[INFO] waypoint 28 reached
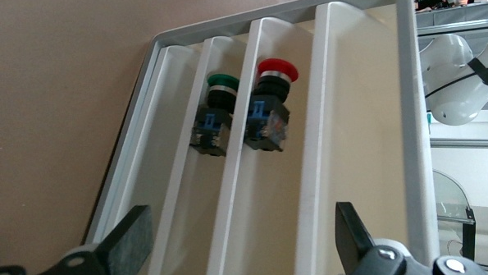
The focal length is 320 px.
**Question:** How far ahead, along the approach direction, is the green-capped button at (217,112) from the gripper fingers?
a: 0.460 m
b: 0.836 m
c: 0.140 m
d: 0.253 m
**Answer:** c

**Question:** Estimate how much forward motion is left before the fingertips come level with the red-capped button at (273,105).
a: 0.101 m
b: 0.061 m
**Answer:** a

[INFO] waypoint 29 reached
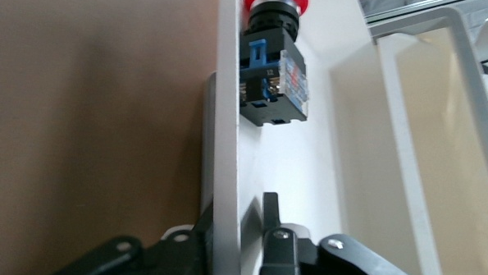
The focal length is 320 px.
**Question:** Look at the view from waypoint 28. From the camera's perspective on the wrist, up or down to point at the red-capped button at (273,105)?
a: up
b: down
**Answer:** a

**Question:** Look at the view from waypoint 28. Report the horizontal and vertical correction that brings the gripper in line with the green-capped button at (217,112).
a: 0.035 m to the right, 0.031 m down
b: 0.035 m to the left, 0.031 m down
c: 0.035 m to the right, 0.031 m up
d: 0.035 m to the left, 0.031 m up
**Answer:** d

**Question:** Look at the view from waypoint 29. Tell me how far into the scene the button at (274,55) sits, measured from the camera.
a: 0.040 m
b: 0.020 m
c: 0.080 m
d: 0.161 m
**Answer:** d

